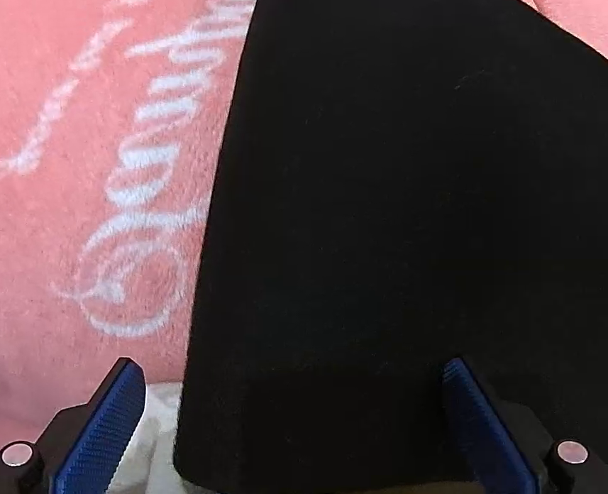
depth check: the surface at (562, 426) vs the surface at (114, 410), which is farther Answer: surface at (562, 426)
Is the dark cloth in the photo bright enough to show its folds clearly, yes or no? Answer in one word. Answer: No
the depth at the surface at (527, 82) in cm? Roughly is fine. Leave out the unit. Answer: 15
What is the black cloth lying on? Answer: The black cloth is lying on a pink fabric with white lettering.
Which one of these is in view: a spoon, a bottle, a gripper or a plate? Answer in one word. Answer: Gripper
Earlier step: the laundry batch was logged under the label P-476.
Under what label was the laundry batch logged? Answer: Label P-476
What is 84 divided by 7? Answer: 84 divided by 7 is 12.
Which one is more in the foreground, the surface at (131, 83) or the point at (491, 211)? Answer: point at (491, 211)
